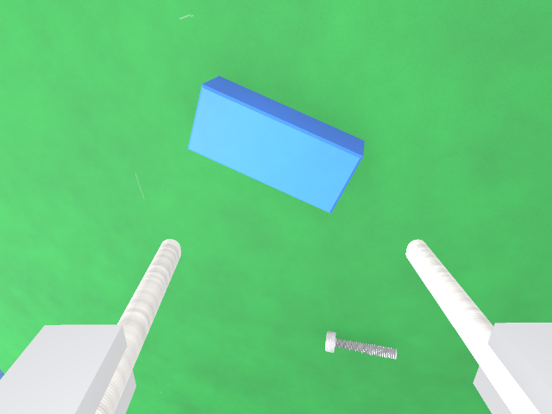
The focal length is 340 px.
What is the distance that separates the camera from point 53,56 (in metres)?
0.209

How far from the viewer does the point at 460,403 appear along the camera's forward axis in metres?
0.278

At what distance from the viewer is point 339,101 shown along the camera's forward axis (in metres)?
0.181

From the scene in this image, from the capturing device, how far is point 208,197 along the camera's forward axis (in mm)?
235

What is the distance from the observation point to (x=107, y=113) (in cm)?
22.0

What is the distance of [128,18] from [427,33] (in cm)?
15.5

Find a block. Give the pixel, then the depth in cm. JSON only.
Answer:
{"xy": [274, 143], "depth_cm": 17.5}

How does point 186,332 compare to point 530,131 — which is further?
point 186,332

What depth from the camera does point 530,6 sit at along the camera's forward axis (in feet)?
0.470

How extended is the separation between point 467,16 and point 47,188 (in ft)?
0.979

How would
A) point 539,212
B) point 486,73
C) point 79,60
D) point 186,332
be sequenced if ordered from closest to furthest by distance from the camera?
point 486,73, point 539,212, point 79,60, point 186,332

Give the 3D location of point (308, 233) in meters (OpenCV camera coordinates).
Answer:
(0.022, 0.018, 0.230)

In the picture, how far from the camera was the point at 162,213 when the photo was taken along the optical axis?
0.253 meters

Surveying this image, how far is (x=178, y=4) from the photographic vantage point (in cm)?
17.7

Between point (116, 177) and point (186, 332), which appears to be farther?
point (186, 332)

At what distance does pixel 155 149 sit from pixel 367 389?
0.869 feet

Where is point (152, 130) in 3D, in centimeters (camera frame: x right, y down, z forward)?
(-8.0, -4.9, 21.9)

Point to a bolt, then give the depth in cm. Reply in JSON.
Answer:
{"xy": [358, 347], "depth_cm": 26.0}

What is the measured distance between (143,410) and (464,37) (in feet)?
1.633
